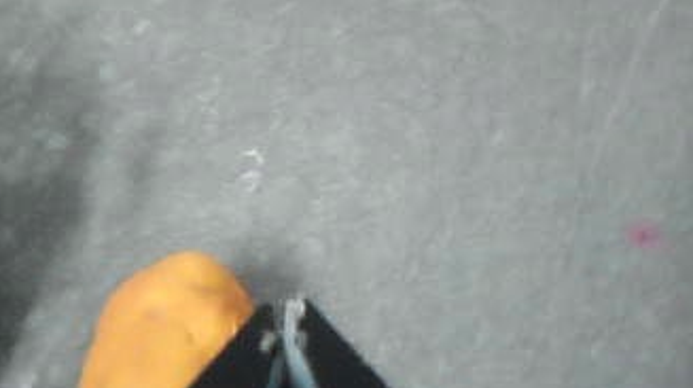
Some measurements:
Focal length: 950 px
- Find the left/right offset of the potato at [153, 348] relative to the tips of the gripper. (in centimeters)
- 4.1 centimeters to the left
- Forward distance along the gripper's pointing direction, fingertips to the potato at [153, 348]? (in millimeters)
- Approximately 140 millimeters
